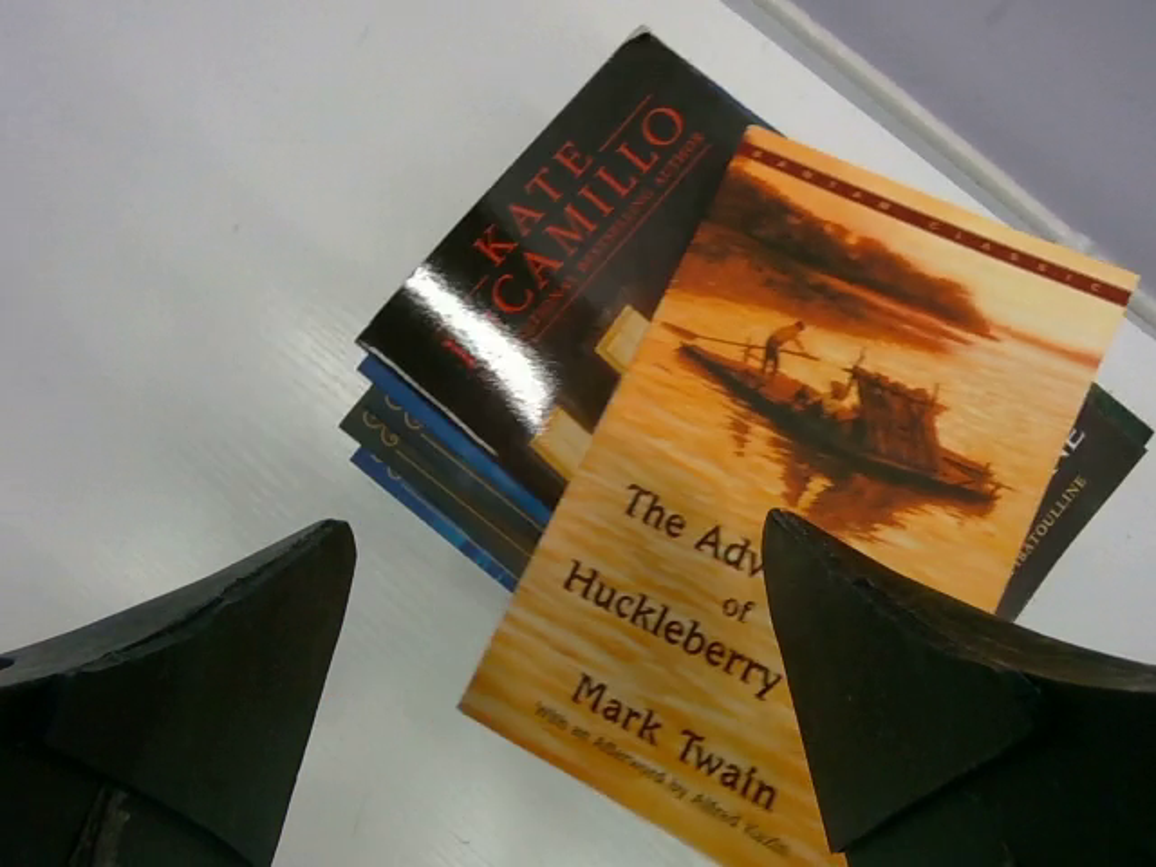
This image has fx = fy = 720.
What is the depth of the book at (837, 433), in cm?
18.4
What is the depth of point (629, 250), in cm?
20.3
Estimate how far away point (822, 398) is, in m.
0.184
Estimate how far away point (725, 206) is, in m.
0.193
